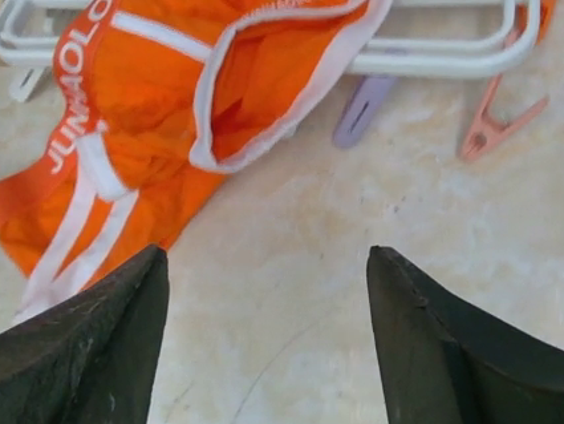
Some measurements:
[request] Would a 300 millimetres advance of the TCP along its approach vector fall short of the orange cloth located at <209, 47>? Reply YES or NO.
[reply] NO
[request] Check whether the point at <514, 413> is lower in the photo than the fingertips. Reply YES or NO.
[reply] YES
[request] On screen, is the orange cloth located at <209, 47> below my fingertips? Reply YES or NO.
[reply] NO
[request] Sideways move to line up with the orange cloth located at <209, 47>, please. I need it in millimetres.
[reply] Left: 40 millimetres
